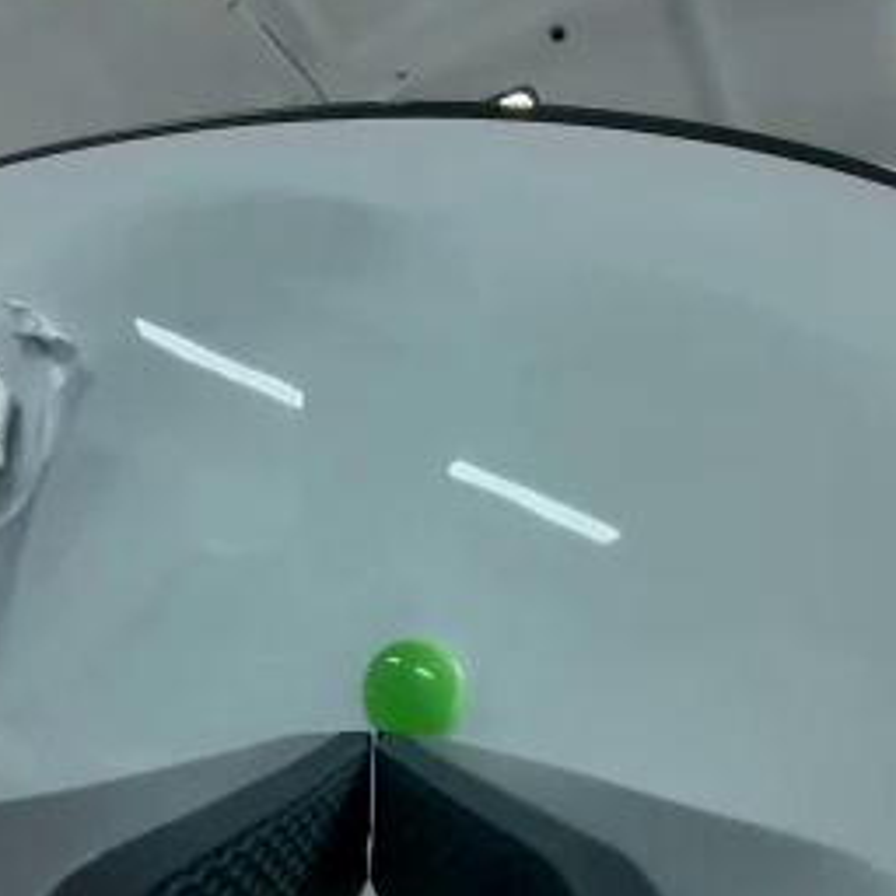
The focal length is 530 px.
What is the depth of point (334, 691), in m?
0.157
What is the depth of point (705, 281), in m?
0.210
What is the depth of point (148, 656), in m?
0.174
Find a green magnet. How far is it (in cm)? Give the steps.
Position in the image: (411, 687)
Endpoints: (362, 687), (463, 687)
Apparent size = 463 − 362 = 101 px
Real size ≈ 3.0 cm
Depth = focal length × real size / apparent size = 530 × 3.0 / 101 = 15.7 cm
